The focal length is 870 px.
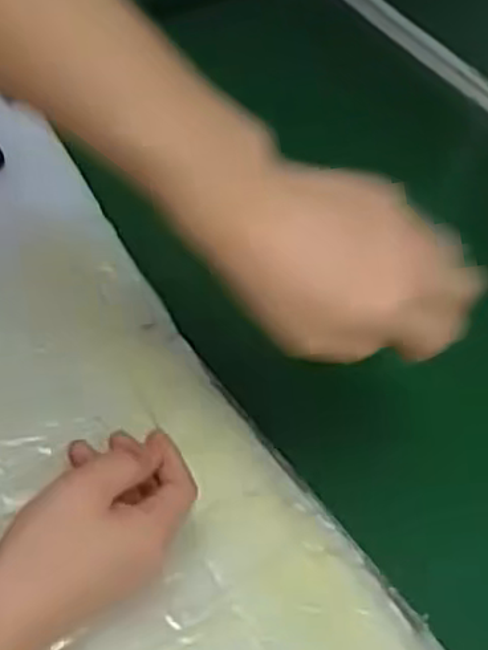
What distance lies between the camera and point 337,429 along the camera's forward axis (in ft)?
2.742

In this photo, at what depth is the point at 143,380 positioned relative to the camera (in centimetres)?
57.8

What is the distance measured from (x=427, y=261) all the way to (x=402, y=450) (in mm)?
420

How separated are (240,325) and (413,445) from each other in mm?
194

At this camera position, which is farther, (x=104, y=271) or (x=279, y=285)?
(x=104, y=271)

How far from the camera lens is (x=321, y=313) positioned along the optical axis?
0.406 meters

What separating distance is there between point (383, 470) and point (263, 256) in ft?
1.553

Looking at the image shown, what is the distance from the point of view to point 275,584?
1.665ft

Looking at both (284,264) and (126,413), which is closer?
(284,264)

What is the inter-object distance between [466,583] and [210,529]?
0.354 metres

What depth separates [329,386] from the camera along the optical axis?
83.8 cm

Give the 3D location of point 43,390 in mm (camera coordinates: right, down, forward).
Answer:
(-131, 42, 564)

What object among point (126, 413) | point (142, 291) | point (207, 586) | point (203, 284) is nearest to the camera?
point (207, 586)

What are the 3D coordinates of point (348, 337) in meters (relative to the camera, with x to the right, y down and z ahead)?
(0.050, 0.006, 0.423)

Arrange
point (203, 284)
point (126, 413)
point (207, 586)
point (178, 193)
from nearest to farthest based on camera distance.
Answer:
1. point (178, 193)
2. point (207, 586)
3. point (126, 413)
4. point (203, 284)

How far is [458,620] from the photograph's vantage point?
2.535ft

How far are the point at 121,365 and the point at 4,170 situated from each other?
198 millimetres

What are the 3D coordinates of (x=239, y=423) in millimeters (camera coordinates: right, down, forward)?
(-3, 64, 574)

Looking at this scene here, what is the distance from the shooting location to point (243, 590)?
50.3 centimetres

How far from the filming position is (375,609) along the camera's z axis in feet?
1.671

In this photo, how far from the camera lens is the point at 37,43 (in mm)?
342

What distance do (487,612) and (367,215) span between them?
0.482m
